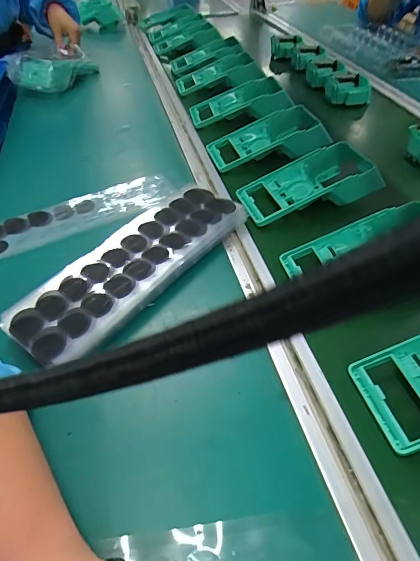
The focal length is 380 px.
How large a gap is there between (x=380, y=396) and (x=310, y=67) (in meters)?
0.729

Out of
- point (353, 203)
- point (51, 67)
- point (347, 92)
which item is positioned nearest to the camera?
point (353, 203)

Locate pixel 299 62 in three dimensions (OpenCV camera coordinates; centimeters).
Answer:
(20.3, -49.6, 85.8)

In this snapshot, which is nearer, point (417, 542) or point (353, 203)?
point (417, 542)

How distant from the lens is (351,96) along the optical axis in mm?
722

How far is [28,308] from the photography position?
0.367 m

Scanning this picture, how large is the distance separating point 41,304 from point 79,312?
4.0 centimetres

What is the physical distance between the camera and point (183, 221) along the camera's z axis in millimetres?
455

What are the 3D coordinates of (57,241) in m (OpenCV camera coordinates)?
(-0.190, -0.048, 0.472)

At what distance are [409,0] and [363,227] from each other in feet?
3.145

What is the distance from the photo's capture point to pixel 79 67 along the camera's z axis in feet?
2.912

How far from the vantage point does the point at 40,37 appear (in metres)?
1.143

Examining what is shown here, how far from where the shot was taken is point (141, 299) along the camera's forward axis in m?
0.375

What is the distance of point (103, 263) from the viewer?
40.9 centimetres

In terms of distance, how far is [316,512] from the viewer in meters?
0.259

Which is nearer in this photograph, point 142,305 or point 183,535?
point 183,535

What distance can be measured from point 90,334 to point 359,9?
4.278 ft

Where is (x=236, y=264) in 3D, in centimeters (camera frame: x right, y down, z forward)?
(3.1, -1.8, 43.9)

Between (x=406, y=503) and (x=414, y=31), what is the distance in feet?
4.225

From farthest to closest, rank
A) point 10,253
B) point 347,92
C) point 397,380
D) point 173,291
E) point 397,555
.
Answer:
point 347,92 > point 10,253 > point 173,291 > point 397,380 > point 397,555

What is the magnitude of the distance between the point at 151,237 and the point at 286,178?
0.714 ft

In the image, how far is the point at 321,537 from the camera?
249 mm

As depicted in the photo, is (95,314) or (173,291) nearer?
(95,314)
